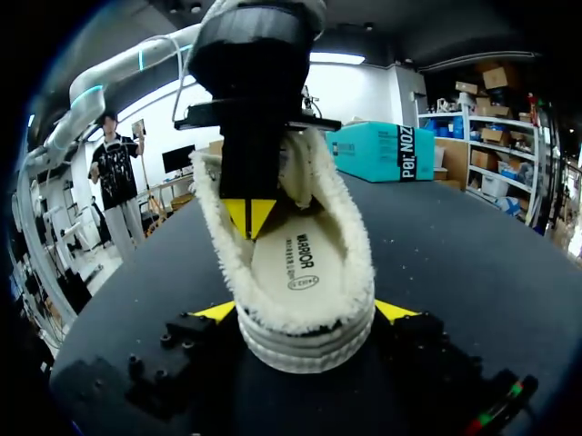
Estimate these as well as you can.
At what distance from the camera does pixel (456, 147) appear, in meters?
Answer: 1.382
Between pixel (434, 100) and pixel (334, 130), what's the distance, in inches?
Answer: 159.5
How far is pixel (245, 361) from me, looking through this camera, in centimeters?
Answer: 8.1
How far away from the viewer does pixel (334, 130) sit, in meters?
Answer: 0.137
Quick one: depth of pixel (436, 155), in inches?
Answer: 59.8
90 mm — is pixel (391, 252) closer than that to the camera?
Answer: No.
